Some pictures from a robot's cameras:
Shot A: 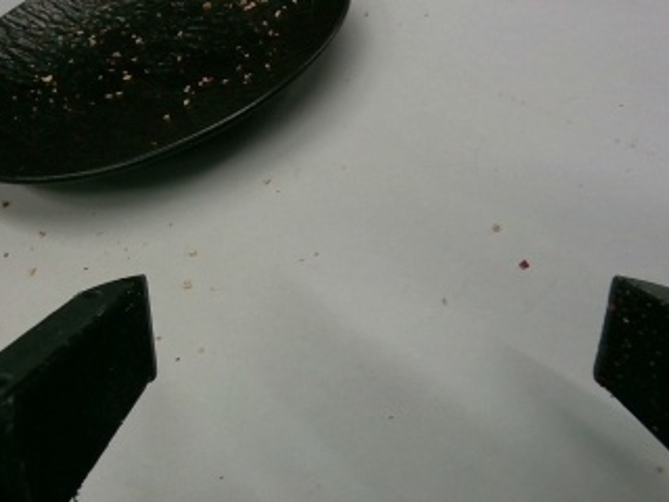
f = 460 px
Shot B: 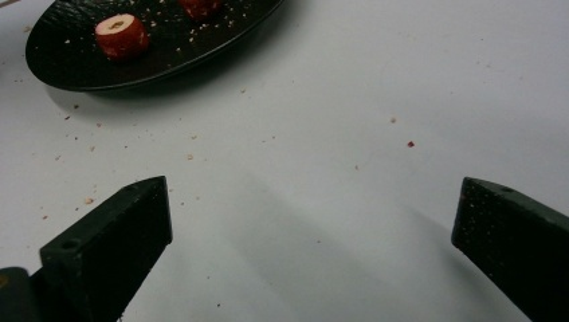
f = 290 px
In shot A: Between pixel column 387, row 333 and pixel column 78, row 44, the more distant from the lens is pixel column 78, row 44.
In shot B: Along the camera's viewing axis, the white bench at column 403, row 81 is 15.1 centimeters out.
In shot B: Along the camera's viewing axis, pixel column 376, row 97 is 14.9 centimeters out.
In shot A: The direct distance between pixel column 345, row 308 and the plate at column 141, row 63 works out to 17.5 centimeters.
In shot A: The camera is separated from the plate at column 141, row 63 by 22.7 centimeters.
